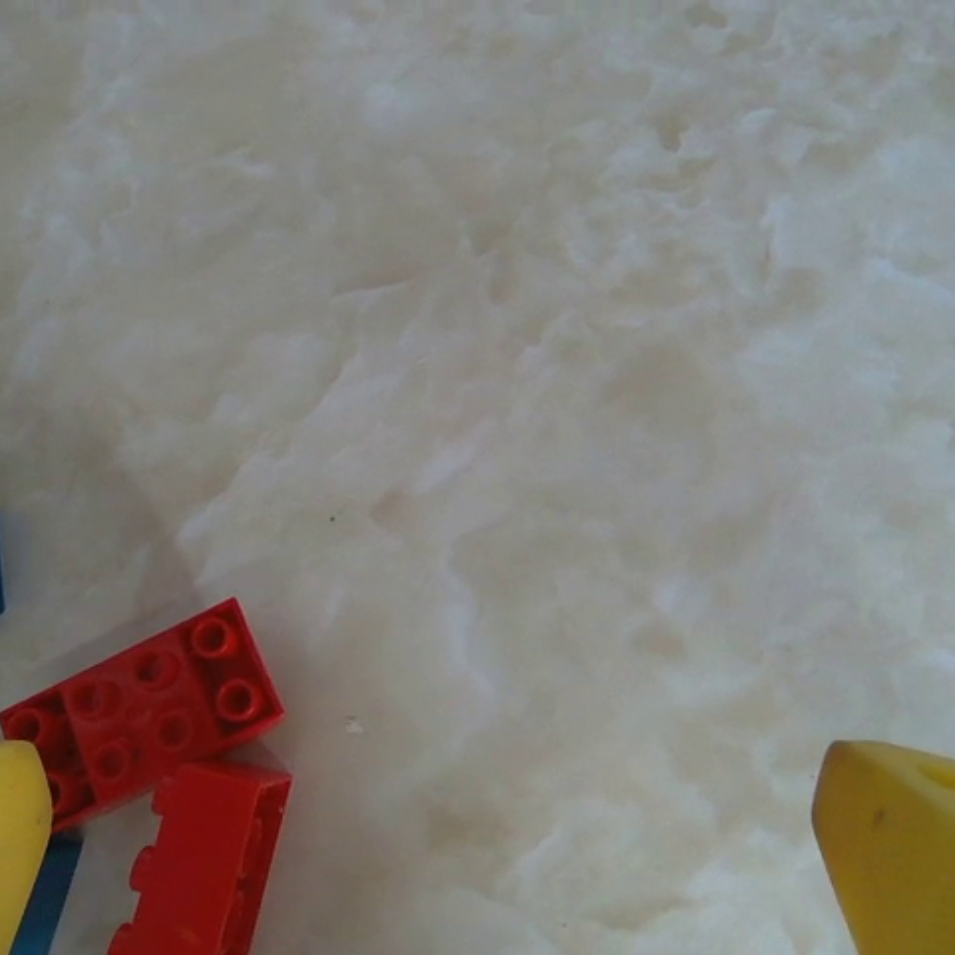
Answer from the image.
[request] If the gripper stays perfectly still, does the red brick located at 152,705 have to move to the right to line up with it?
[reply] yes
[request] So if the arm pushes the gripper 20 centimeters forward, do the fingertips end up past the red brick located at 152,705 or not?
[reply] yes
